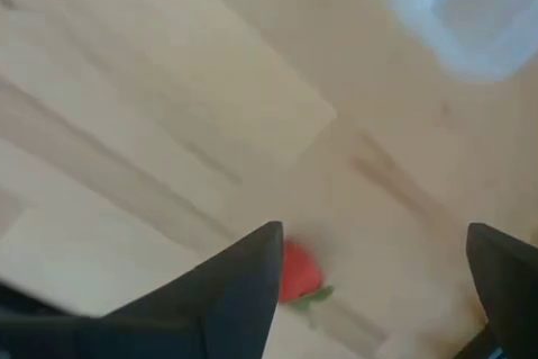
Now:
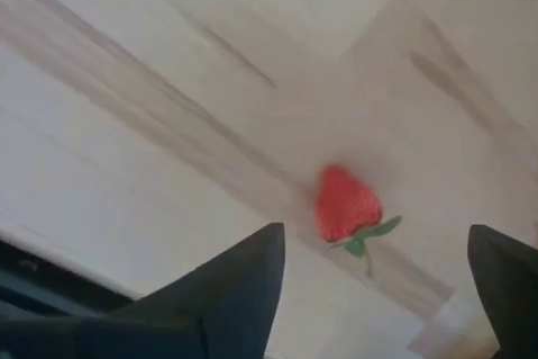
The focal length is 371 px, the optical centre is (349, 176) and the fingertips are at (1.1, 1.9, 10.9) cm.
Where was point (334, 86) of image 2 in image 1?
[289, 183]
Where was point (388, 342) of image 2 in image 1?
out of view
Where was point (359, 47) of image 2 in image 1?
[309, 154]
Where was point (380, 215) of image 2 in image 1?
[323, 282]
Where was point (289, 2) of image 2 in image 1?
[253, 124]
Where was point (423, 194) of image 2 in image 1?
[361, 263]
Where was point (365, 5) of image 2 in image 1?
[314, 124]
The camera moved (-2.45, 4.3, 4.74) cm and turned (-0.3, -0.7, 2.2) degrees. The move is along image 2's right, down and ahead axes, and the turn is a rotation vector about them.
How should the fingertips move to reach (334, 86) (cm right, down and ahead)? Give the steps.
In image 1: (289, 183)
Lens distortion: small
Without the rotation = (289, 183) rotated by (0.3, 0.7, -2.2) degrees = (294, 183)
Shift in y = 183 - 86 = 97 px
Pixels from centre = 183 - 176 = 7 px
Depth = (focal length * move down - pixels from centre * move ahead) / shift = (371 * 4.3 - 7 * 4.74) / 97 = (1595.3 - 33.18) / 97 = 1562.12 / 97 = 16.1 cm
Right of the camera = (x - centre x) * depth / focal length = (334 - 349) * 16.1 / 371 = -0.7 cm
Down from the camera = (y - centre y) * depth / focal length = (86 - 176) * 16.1 / 371 = -3.9 cm
From the fingertips = (right, down, depth) - fingertips = (-0.7, -3.9, 16.1) - (1.1, 1.9, 10.9) = (-1.8, -5.8, 5.2) cm
Would closing now pinch that exact spot? no
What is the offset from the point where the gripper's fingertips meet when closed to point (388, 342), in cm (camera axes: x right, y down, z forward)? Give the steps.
In image 1: out of view, so can't triangulate
Depth: about 21.6 cm
Right of the camera = (x - centre x) * depth / focal length = (388 - 349) * 21.6 / 371 = 2.3 cm
Down from the camera = (y - centre y) * depth / focal length = (342 - 176) * 21.6 / 371 = 9.7 cm
From the fingertips = (right, down, depth) - fingertips = (2.3, 9.7, 21.6) - (1.1, 1.9, 10.9) = (1.2, 7.8, 10.7) cm
Would closing now pinch that exact spot? no
